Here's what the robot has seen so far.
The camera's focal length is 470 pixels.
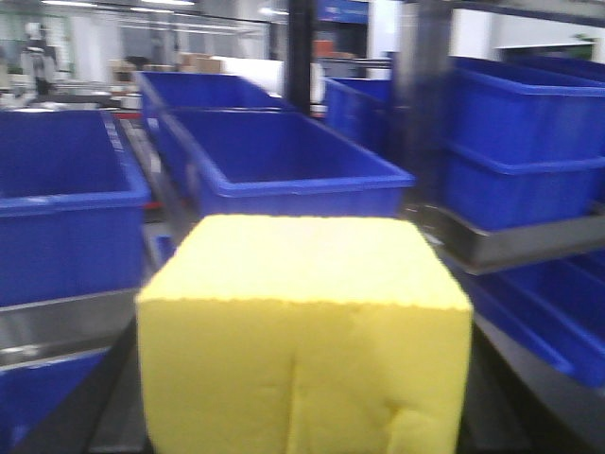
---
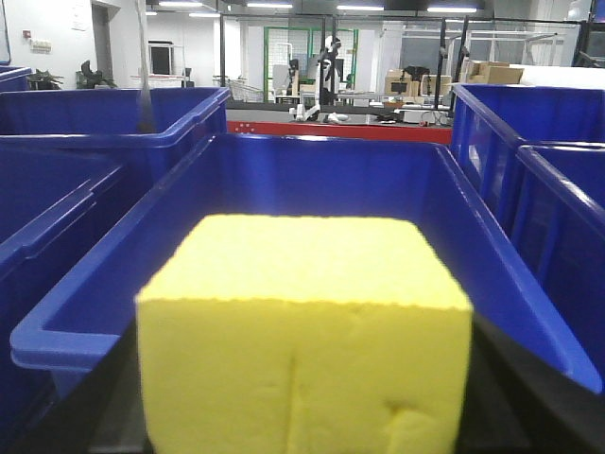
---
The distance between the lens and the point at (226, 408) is 7.7 cm.
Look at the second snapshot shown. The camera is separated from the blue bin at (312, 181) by 71.6 cm.
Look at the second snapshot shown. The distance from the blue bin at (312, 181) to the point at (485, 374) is 63.1 cm.
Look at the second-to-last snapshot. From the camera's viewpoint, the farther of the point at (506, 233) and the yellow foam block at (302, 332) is the point at (506, 233).
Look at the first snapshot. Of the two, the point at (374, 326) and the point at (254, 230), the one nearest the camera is the point at (374, 326).
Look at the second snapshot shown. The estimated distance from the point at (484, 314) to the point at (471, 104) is 57.3 cm.
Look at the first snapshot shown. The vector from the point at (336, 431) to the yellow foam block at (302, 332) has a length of 2.1 cm.
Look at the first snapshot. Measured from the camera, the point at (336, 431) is 8.2 cm away.
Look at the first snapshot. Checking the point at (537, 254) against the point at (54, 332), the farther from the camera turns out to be the point at (537, 254).
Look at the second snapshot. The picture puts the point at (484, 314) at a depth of 40.8 cm.
